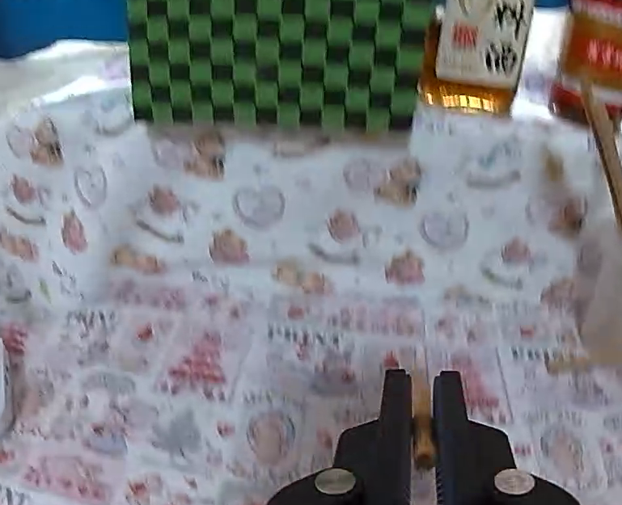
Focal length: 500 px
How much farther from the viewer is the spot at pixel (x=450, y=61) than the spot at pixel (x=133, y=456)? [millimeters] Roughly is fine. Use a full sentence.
The spot at pixel (x=450, y=61) sits deeper in the scene than the spot at pixel (x=133, y=456), by 48 millimetres.
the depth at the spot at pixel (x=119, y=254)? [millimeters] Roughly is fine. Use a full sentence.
Looking through the camera, the spot at pixel (x=119, y=254) is about 369 millimetres away.
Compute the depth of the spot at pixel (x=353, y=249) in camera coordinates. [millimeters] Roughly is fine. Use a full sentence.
From the lens, the spot at pixel (x=353, y=249) is about 359 millimetres away.
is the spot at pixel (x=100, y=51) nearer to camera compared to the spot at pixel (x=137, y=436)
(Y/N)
N
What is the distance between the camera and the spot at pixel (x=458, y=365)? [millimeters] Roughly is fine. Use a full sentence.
Along the camera's viewing axis, the spot at pixel (x=458, y=365) is 320 millimetres out.
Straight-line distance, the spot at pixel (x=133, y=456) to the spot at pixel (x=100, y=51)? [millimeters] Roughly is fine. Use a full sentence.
The spot at pixel (x=133, y=456) and the spot at pixel (x=100, y=51) sit about 287 millimetres from each other.
